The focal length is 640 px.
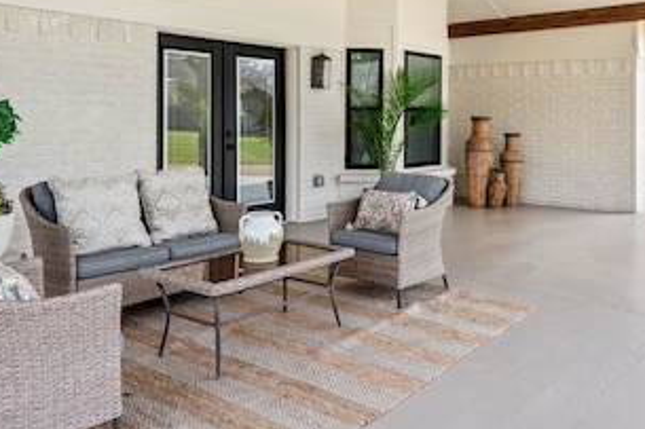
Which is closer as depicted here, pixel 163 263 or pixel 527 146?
pixel 163 263

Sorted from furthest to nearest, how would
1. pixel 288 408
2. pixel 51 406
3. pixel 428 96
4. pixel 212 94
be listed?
1. pixel 428 96
2. pixel 212 94
3. pixel 288 408
4. pixel 51 406

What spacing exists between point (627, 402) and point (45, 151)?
456 centimetres

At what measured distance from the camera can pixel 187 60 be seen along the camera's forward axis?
256 inches

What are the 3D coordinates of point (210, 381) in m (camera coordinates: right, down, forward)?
(-0.53, 0.78, 3.31)

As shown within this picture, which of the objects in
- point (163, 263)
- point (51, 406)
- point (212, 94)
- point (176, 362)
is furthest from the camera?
point (212, 94)

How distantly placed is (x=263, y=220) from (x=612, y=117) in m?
6.31

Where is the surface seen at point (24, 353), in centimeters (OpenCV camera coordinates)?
(-100, 45, 236)

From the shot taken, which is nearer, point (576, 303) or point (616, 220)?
point (576, 303)

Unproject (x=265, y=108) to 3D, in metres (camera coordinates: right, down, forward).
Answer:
(-0.64, -1.24, 7.35)

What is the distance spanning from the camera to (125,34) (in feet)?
18.9

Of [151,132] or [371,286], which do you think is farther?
[151,132]

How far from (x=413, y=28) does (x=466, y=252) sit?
3.32 m

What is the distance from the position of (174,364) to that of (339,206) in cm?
186

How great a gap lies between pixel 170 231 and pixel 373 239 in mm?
1402

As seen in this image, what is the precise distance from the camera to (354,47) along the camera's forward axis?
7717 mm

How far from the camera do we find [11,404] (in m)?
2.37

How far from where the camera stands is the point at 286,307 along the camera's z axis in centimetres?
443

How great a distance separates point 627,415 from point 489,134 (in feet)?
23.0

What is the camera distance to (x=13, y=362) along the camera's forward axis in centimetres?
235

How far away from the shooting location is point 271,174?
24.6ft

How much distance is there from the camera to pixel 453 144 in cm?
1005

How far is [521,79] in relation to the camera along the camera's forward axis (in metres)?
9.18
